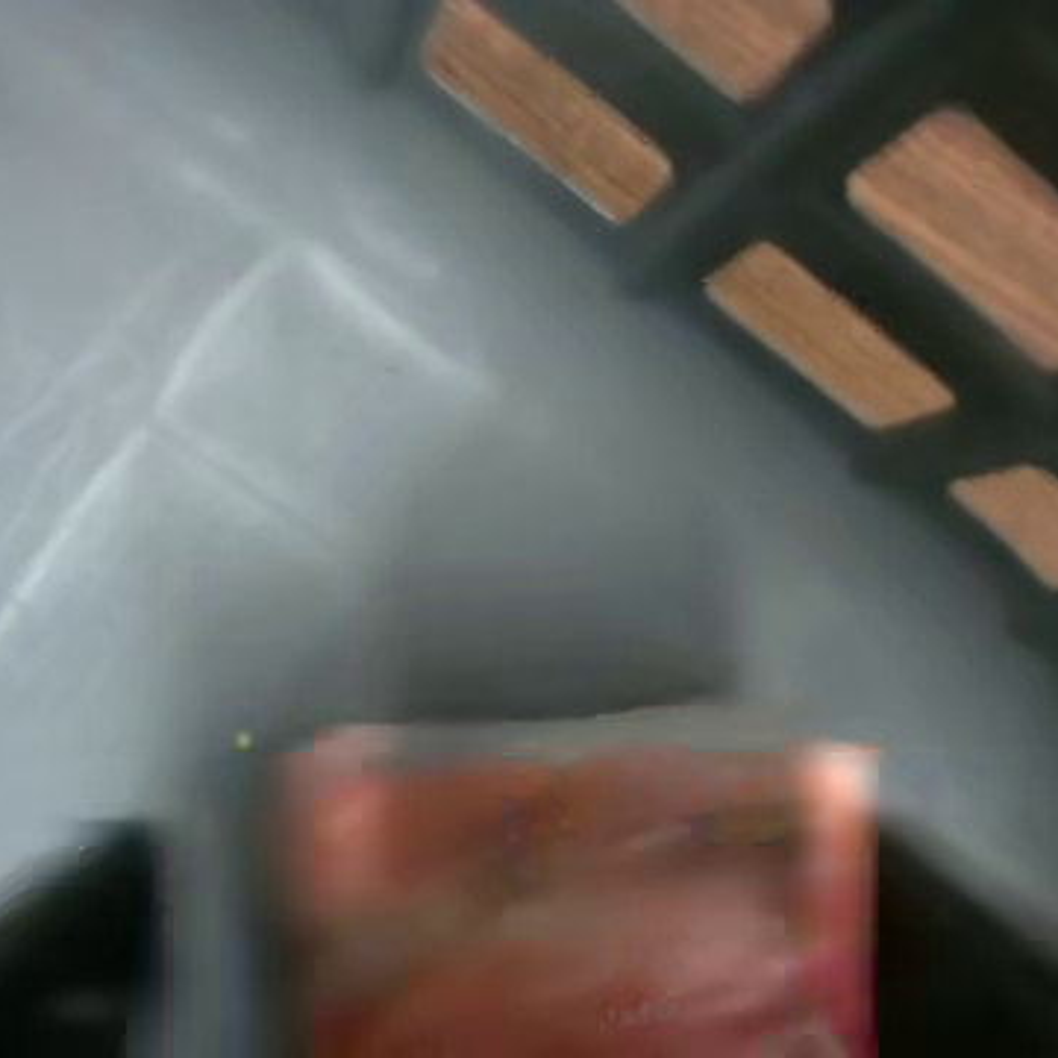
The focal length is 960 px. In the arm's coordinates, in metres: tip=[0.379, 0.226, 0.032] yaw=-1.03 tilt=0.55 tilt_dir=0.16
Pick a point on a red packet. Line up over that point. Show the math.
Red packet: at (562, 880)
Where the gripper would land: (497, 868)
Offset right in the image ≈ 0.000 m
Offset up in the image ≈ 0.006 m
Image right, in the arm's axes = (cos(yaw), sin(yaw)) = (cos(-1.03), sin(-1.03)) = (0.515, -0.857)
Image up, in the arm's axes = (-sin(yaw), cos(yaw)) = (0.857, 0.515)
Move = offset right × image right + offset up × image up = 0.000 × (0.515, -0.857) + 0.006 × (0.857, 0.515) = (0.005, 0.003) m
Target = tip + move = (0.379, 0.226) + (0.005, 0.003) = (0.384, 0.229) m
Distance to move = √(0.005² + 0.003²) = 0.006 m
Lined up before moving (within 0.02 m)? 0.006 < 0.02, so yes
